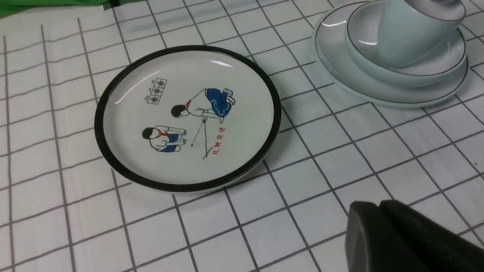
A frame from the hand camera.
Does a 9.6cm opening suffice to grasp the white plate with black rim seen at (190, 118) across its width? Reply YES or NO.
NO.
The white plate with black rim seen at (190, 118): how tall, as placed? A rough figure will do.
In this pose, the height of the white plate with black rim seen at (190, 118) is 2cm.
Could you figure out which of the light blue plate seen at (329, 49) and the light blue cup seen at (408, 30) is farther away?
Given the light blue plate seen at (329, 49) and the light blue cup seen at (408, 30), the farther one from the lens is the light blue plate.
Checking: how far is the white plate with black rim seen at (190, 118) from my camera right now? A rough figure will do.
From the lens, the white plate with black rim seen at (190, 118) is about 36cm away.
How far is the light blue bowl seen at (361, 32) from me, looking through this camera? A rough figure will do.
Along the camera's viewing axis, the light blue bowl seen at (361, 32) is 39cm out.
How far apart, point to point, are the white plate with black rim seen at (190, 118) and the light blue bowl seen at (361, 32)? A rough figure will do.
Taking depth into account, the white plate with black rim seen at (190, 118) and the light blue bowl seen at (361, 32) are 22cm apart.
